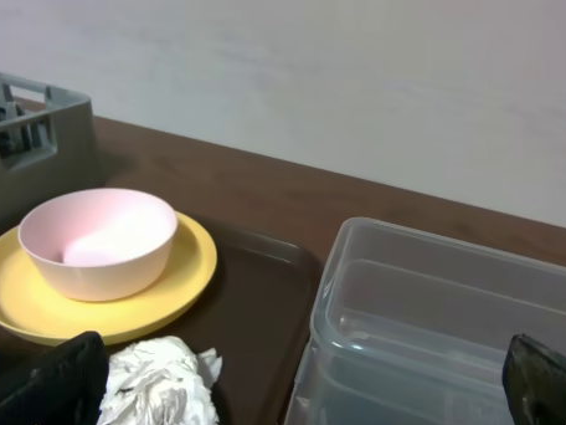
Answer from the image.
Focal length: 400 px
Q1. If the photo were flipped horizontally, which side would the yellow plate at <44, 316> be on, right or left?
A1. right

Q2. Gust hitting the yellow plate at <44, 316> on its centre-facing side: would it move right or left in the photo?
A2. left

